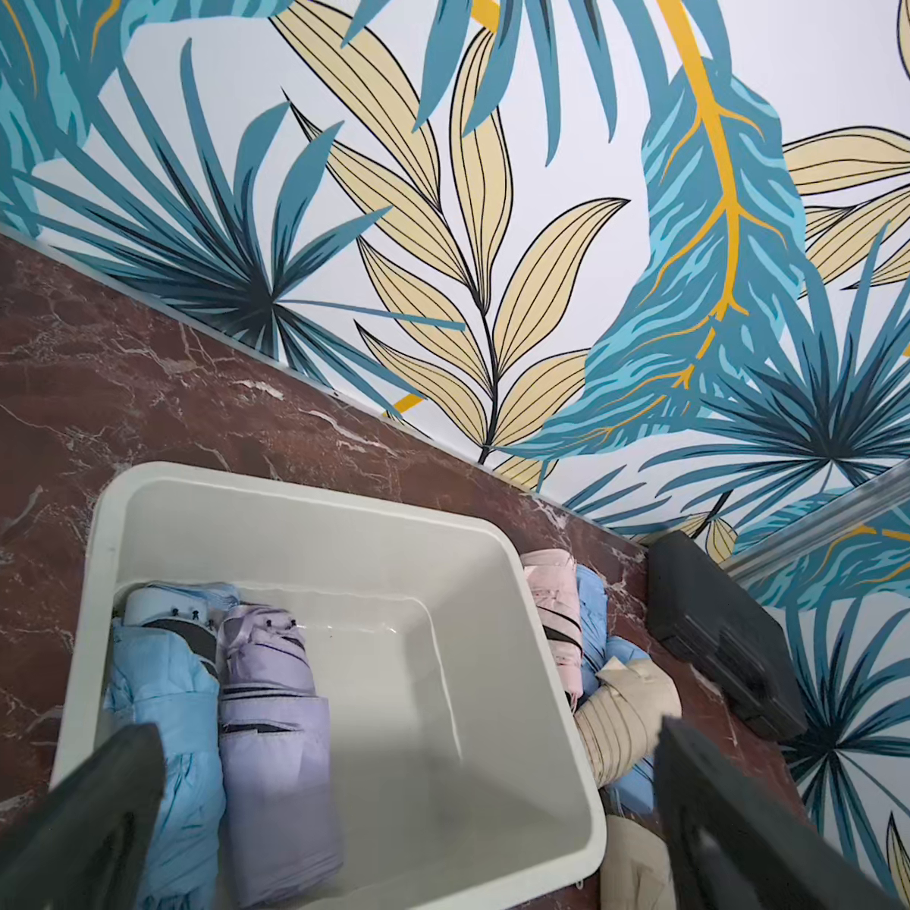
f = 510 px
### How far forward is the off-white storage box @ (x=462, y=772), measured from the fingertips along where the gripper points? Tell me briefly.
Approx. 18.3 cm.

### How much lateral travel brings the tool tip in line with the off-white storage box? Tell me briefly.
About 4.5 cm to the right, I think.

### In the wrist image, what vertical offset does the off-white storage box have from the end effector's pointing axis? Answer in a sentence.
Shift 29.3 cm down to line up.

